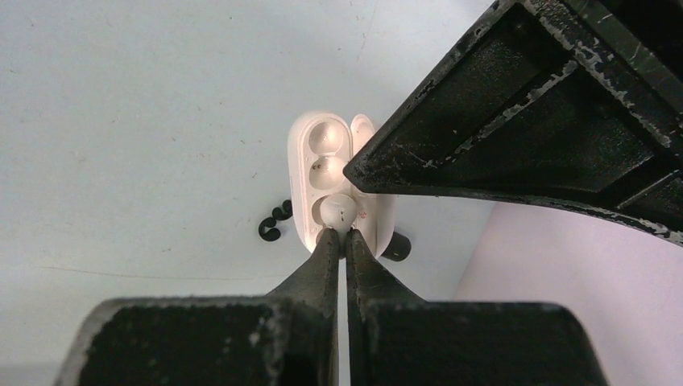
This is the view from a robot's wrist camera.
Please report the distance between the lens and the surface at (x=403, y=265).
54 cm
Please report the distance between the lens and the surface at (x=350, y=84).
39 cm
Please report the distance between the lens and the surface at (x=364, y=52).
39 cm
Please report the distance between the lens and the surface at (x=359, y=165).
13 cm
